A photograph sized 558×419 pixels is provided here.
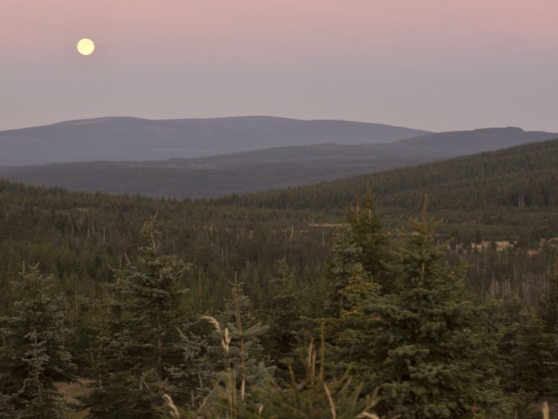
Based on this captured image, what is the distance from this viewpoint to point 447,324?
11376 millimetres

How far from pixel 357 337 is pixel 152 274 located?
25.5 ft

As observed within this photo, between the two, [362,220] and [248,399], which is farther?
[362,220]

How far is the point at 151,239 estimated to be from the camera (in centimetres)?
1812

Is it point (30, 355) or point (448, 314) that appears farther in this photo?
point (30, 355)

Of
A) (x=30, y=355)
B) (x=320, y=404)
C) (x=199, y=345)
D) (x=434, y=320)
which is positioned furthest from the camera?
(x=30, y=355)

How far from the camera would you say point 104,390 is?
17897 millimetres

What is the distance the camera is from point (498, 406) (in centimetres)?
1115

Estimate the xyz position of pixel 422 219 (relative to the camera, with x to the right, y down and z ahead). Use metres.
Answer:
(2.67, 0.20, 12.11)

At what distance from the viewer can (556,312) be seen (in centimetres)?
3076

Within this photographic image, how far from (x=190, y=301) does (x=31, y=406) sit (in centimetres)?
2300

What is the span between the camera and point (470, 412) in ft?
36.4

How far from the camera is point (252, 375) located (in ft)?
21.0

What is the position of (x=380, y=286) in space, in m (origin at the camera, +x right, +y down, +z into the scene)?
(2.47, 1.89, 15.94)

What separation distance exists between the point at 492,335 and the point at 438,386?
4326mm

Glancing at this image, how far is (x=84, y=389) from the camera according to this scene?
1642 inches

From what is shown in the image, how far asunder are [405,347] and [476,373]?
152 cm

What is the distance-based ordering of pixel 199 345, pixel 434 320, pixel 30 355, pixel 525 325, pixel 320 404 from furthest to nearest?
pixel 525 325 → pixel 30 355 → pixel 199 345 → pixel 434 320 → pixel 320 404

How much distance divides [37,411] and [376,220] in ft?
36.0

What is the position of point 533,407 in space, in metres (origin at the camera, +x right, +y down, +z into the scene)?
(10.52, 8.18, 27.19)

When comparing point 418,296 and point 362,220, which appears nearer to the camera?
point 418,296

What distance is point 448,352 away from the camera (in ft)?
36.6

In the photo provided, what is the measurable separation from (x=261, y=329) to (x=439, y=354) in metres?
6.98
